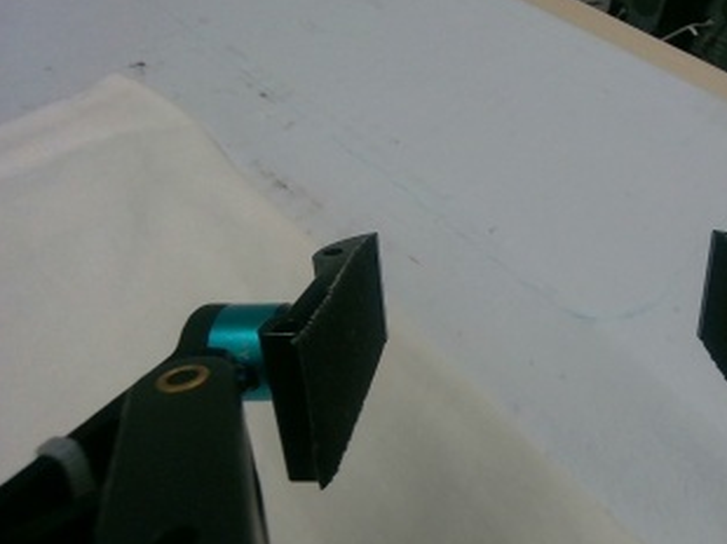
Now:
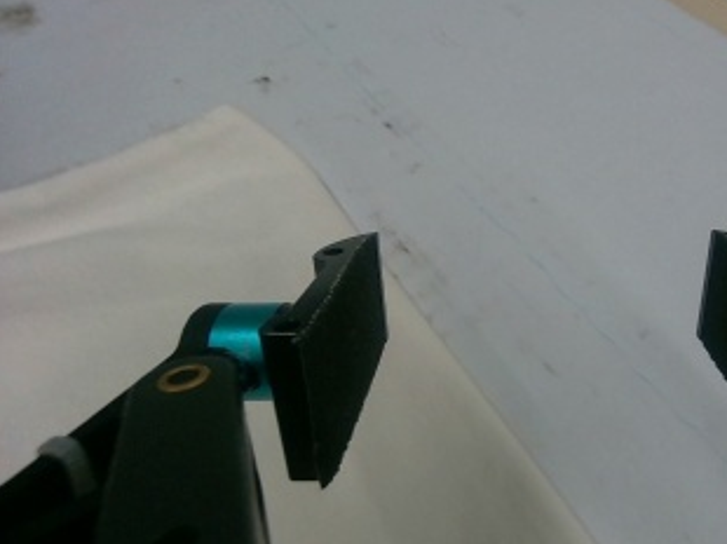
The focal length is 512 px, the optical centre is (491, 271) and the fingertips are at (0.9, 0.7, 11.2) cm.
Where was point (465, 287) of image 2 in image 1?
[339, 209]
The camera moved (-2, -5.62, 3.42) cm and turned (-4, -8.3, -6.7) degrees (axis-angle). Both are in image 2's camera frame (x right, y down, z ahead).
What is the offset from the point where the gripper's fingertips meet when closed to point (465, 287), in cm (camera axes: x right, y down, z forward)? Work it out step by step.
Match in image 1: (339, 209)
Lens distortion: small
Without the rotation = (339, 209) rotated by (4, 8.3, 6.7) degrees = (426, 162)
Disparity in y = 162 - 287 = -125 px
Pixels from centre = 162 - 271 = -109 px
Depth = (focal length * move down - pixels from centre * move ahead) / disparity = (512 * (-5.62) - (-109) * 3.42) / (-125) = (-2877.44 - (-372.78)) / (-125) = -2504.66 / (-125) = 20.0 cm
Right of the camera = (x - centre x) * depth / focal length = (465 - 491) * 20.0 / 512 = -1.0 cm
Down from the camera = (y - centre y) * depth / focal length = (287 - 271) * 20.0 / 512 = 0.6 cm
From the fingertips = (right, down, depth) - fingertips = (-1.0, 0.6, 20.0) - (0.9, 0.7, 11.2) = (-1.9, -0.1, 8.8) cm
Between the fingers? no
